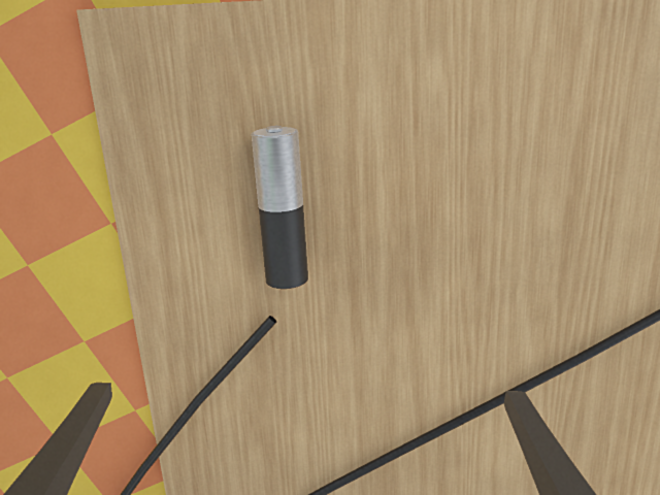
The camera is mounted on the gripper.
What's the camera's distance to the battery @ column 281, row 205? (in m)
0.197 m

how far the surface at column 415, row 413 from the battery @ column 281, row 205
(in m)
0.101 m

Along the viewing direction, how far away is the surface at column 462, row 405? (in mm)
243 mm

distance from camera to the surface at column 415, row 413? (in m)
0.244 m

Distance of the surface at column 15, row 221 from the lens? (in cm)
21.4 cm

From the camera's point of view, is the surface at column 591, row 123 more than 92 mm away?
Yes

